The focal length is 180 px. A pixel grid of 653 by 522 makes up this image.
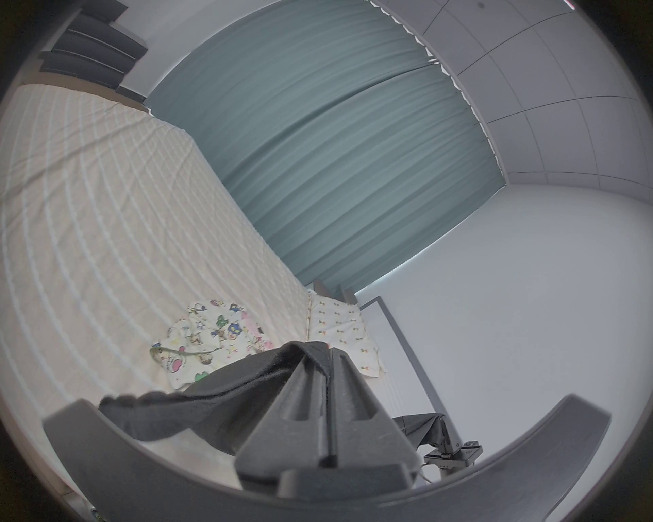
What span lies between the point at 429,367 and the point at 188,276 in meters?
1.084

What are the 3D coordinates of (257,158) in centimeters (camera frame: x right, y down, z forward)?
(-59.7, -89.4, 136.0)

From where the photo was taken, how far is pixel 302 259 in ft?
5.465

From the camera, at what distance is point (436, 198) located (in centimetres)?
150.1

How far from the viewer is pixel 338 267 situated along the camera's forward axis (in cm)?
171.5

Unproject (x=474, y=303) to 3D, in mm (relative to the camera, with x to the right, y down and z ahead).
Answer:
(851, 244, 810)

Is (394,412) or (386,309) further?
(386,309)

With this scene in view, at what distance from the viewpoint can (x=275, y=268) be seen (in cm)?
114.4

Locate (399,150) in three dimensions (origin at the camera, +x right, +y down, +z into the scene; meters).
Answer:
(0.659, -0.999, 1.362)

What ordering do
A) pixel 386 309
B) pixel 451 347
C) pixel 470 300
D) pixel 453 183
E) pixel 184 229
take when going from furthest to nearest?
pixel 453 183, pixel 386 309, pixel 470 300, pixel 451 347, pixel 184 229

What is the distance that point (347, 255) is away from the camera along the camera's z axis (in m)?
1.676

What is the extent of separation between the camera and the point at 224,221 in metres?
0.893

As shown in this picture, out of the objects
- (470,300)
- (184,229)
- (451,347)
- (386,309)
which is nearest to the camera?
(184,229)

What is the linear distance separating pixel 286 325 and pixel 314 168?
1.257 m

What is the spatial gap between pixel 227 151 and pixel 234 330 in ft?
5.310

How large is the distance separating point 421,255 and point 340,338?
1.169 metres

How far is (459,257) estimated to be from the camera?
119.7cm

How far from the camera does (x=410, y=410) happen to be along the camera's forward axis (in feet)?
1.886

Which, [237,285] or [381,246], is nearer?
[237,285]

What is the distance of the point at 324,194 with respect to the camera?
4.860ft

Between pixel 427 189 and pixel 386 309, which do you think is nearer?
pixel 386 309

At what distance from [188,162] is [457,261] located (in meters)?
1.979

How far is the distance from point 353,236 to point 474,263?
1028 mm
